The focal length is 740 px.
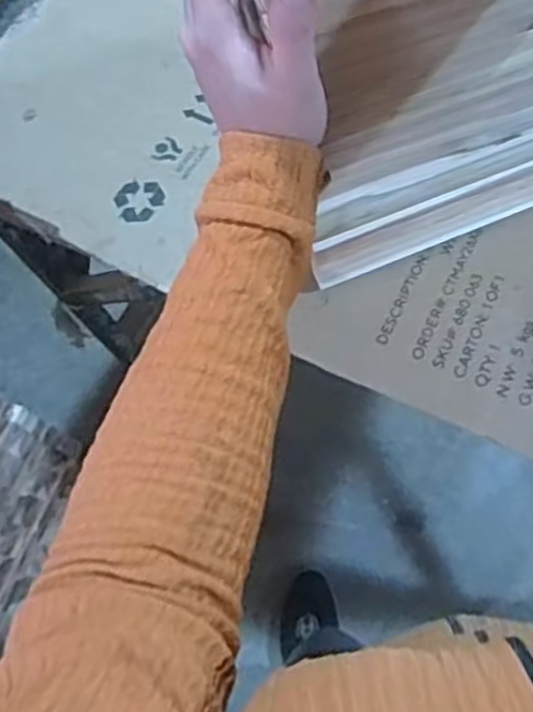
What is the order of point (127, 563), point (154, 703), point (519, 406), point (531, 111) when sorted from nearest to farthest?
point (154, 703), point (127, 563), point (531, 111), point (519, 406)

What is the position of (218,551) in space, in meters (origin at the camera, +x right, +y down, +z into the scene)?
(-0.017, 0.080, 0.360)

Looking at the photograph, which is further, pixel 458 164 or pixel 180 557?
pixel 458 164

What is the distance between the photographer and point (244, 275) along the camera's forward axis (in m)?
0.37

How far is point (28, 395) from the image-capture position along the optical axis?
162.0 cm

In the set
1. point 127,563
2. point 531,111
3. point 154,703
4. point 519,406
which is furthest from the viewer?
point 519,406

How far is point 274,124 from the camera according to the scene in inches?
14.12

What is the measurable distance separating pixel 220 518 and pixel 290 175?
0.533 ft

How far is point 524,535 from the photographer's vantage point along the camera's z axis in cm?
132.8

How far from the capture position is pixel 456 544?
1357 millimetres

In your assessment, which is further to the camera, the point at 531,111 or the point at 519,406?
the point at 519,406

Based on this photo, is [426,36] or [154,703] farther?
[426,36]

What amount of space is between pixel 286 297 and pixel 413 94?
0.482 feet

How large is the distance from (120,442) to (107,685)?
9.7 centimetres

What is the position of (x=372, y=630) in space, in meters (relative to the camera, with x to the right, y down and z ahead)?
(0.184, 0.429, 1.324)

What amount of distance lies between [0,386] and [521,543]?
1.03 m

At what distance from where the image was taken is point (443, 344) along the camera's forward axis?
62.6 centimetres

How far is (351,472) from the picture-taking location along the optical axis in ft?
4.65

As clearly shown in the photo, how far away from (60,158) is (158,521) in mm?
504

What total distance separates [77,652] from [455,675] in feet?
0.45

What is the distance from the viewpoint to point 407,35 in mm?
363

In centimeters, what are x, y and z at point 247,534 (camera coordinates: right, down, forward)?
(-0.5, 7.7, 37.6)

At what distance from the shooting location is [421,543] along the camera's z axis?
4.493ft
